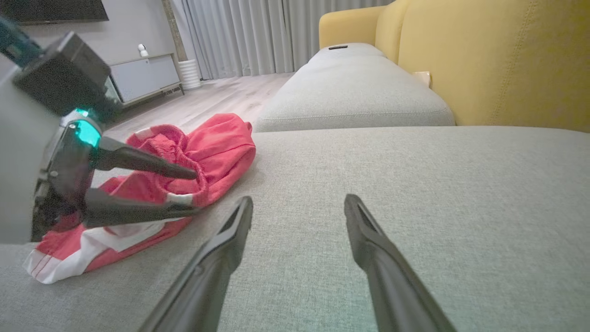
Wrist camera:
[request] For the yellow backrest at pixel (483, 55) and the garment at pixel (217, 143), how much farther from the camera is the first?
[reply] 23.2cm
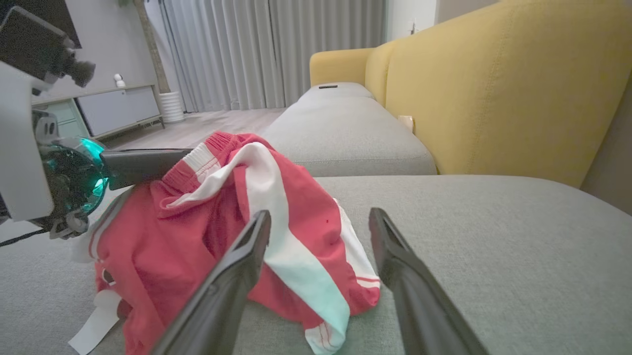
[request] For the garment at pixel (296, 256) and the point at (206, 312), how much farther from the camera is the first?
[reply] 9.6cm
